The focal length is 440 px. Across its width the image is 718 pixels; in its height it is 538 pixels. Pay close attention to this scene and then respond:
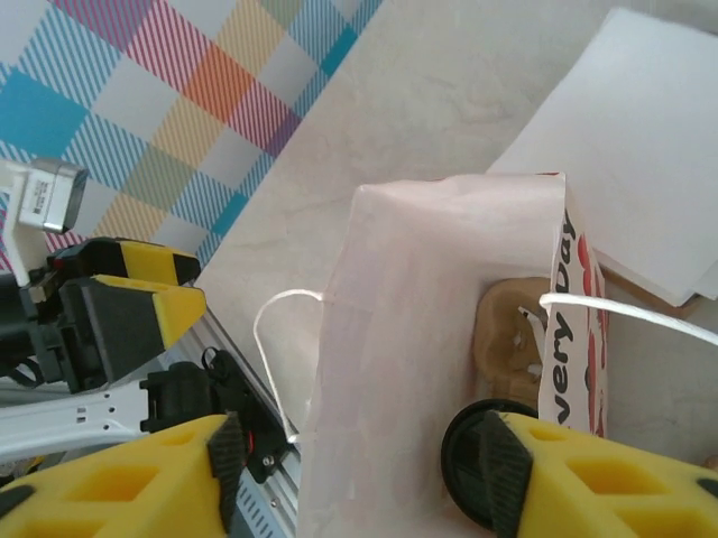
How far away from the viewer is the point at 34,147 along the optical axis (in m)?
0.562

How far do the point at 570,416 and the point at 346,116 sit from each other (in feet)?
1.876

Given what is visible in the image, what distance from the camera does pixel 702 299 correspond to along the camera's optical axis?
1.200 ft

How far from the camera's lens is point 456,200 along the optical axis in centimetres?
25.6

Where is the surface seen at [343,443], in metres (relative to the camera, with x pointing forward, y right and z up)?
(0.263, -0.006, -0.103)

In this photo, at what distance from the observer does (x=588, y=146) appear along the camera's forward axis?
1.296 ft

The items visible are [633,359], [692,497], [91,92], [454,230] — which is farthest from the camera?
[91,92]

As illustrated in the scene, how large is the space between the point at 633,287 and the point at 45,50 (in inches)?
26.67

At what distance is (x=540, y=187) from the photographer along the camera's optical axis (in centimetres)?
21.3

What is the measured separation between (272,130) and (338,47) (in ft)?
0.609

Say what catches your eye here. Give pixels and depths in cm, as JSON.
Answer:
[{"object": "takeout coffee", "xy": [462, 454], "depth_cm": 31.7}, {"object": "paper bag", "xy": [381, 337], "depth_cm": 30.3}, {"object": "pulp carrier", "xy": [511, 337], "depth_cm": 43.0}]

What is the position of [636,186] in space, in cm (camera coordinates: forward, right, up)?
(36.3, 23.5, 7.0)

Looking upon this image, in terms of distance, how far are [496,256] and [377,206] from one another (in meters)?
0.121

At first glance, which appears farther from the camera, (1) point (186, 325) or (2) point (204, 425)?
(1) point (186, 325)

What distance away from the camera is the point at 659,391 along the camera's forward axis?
0.367 m

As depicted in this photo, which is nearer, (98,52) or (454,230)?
(454,230)

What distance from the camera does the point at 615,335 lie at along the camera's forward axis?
15.58 inches

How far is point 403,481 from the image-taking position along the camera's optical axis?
0.318m
